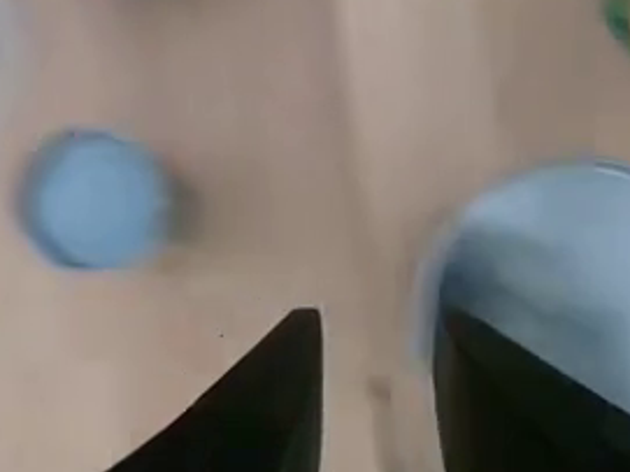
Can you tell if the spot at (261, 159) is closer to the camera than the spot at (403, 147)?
No.
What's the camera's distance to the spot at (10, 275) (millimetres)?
About 412 mm from the camera.
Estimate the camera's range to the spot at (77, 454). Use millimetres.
Looks like 405 mm.
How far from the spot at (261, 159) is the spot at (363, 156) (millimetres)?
My estimate is 158 mm.
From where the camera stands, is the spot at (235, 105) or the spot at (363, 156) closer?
That's the spot at (363, 156).
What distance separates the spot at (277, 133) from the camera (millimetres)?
It's about 410 mm away.
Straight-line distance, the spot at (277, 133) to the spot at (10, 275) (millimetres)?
About 166 mm apart.
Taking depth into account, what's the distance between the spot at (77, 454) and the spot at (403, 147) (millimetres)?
Straight line: 261 mm.
